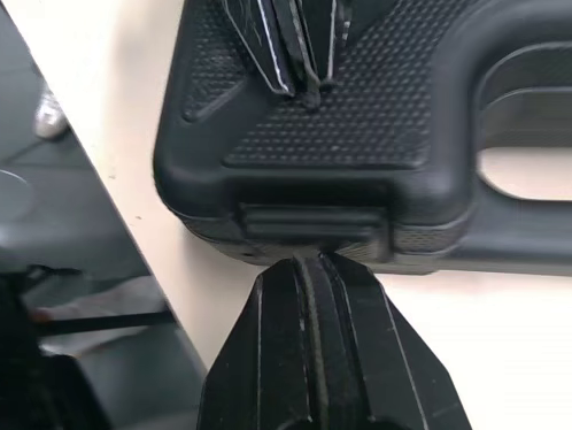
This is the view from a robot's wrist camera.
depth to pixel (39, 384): 27.7 centimeters
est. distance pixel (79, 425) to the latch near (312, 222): 27.5 centimeters
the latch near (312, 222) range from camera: 9.0 centimeters
